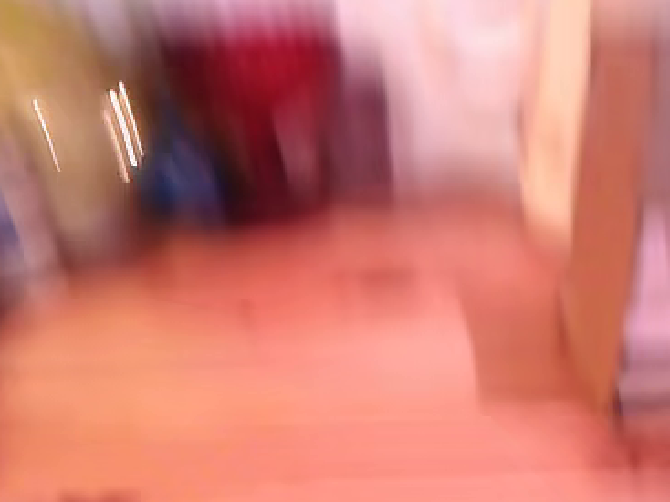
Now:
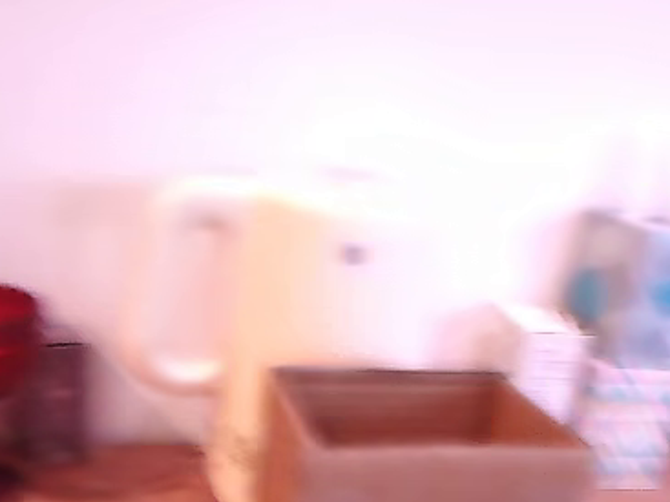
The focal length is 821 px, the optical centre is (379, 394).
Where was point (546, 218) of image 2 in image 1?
out of view
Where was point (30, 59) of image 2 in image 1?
out of view
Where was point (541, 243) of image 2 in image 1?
out of view
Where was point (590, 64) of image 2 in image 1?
out of view
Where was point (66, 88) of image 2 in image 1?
out of view
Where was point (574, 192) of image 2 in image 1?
out of view
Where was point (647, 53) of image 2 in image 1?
out of view
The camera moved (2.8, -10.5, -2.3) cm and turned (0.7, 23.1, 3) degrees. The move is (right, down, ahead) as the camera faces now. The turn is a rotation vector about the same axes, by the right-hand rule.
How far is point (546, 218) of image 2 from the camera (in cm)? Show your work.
Match in image 1: out of view, so can't triangulate
Estimated depth ~ 70.9 cm
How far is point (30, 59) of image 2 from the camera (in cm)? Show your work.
Match in image 1: out of view, so can't triangulate
Estimated depth ~ 56.4 cm
